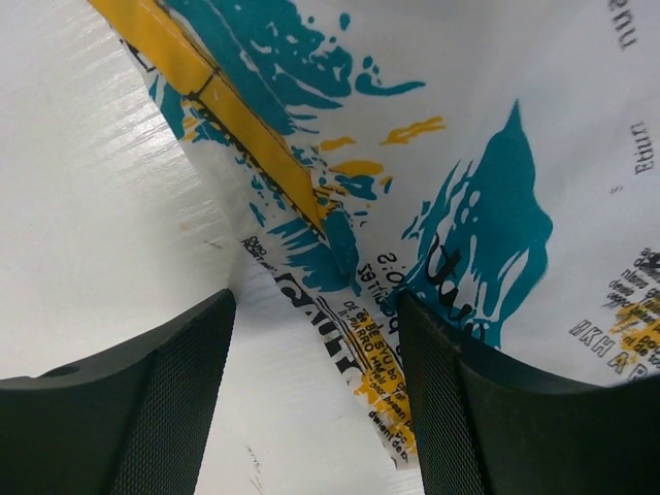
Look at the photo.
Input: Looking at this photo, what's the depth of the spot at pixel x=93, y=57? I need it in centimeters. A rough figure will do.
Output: It's 11 cm away.
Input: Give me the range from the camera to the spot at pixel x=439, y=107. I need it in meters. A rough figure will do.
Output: Depth: 0.12 m.
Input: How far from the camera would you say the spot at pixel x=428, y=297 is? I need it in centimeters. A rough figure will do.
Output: Looks like 14 cm.
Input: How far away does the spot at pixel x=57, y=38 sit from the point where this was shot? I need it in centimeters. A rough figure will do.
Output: Roughly 11 cm.
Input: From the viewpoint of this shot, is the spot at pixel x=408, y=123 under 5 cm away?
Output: no
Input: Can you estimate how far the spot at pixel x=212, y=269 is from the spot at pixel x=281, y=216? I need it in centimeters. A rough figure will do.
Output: Close to 3 cm.
